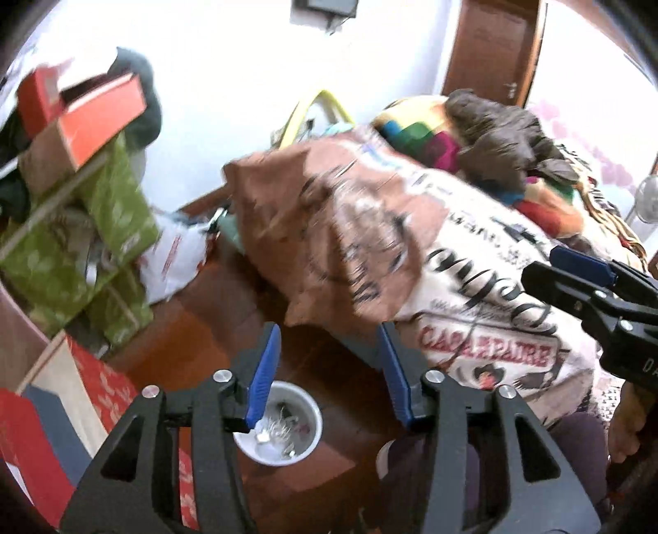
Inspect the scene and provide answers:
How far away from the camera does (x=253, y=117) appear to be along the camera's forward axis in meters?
1.004

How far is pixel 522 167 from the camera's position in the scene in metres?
0.466

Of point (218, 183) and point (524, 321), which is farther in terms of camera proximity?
point (218, 183)

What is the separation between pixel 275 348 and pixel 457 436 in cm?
8.2

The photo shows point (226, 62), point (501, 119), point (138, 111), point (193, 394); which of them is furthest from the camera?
point (226, 62)

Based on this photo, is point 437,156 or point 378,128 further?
point 378,128

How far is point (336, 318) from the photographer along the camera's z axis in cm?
44.4

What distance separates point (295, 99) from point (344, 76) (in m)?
0.414

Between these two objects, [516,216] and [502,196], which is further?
[502,196]

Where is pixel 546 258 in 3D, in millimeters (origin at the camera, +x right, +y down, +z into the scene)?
(479, -15, 406)

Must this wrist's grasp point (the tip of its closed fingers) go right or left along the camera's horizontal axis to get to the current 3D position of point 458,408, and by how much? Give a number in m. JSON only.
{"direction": "right", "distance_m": 0.039}

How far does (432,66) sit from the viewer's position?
6.296 ft

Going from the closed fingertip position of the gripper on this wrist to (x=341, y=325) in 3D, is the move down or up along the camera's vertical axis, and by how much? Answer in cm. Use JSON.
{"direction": "down", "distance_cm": 7.3}

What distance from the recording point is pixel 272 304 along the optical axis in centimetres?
82.3

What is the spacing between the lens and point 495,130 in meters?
0.493

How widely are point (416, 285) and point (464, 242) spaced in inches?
5.03

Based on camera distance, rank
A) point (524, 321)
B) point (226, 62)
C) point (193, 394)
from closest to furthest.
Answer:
point (193, 394) < point (524, 321) < point (226, 62)

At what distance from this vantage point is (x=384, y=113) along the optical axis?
0.806m

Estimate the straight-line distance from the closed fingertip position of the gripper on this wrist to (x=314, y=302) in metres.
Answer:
0.297

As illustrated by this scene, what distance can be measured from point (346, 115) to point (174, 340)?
1495 mm

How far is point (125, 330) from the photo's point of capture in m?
0.597

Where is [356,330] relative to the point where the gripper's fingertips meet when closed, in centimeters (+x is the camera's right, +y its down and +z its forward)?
(4.7, 7.9, 30.2)

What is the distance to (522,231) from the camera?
17.63 inches

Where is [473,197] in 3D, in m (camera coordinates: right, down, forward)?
(0.348, -0.164, 0.526)

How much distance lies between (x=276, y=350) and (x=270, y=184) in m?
0.420

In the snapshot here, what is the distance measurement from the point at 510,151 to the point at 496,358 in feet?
1.627

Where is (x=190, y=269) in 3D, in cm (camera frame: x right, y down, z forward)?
(-50.1, 1.6, 80.9)
